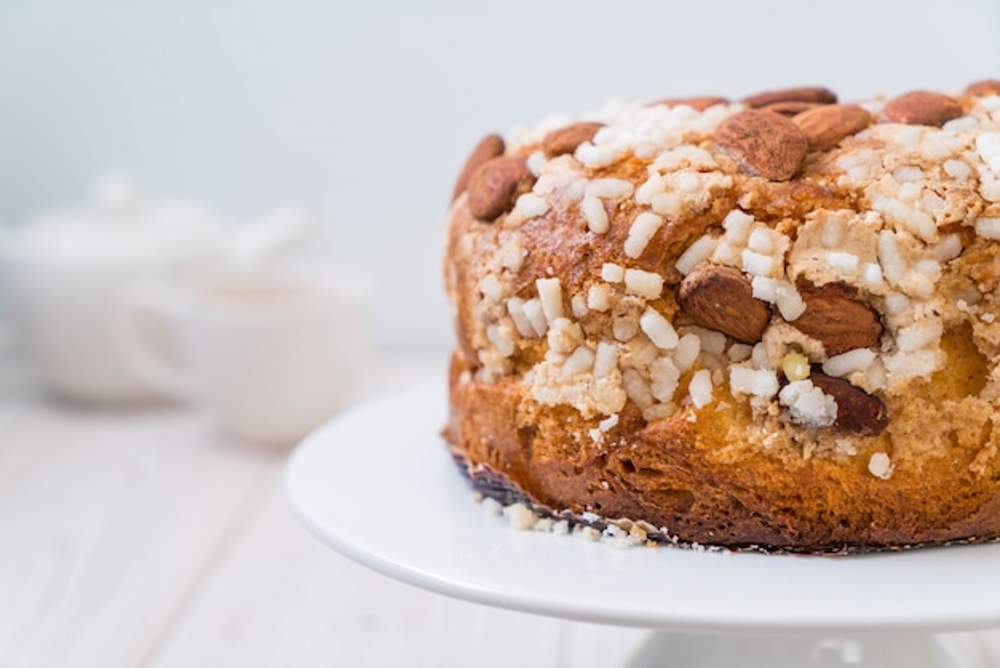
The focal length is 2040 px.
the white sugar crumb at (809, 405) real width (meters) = 0.010
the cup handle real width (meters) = 0.025
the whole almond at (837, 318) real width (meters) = 0.016
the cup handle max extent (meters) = 0.049
